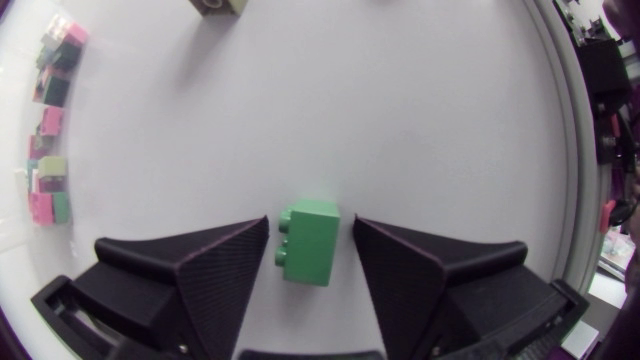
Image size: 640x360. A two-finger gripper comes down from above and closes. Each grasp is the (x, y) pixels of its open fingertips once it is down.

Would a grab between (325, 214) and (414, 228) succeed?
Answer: No

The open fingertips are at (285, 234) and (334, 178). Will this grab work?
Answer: No

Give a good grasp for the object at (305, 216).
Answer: [[262, 228], [353, 237]]

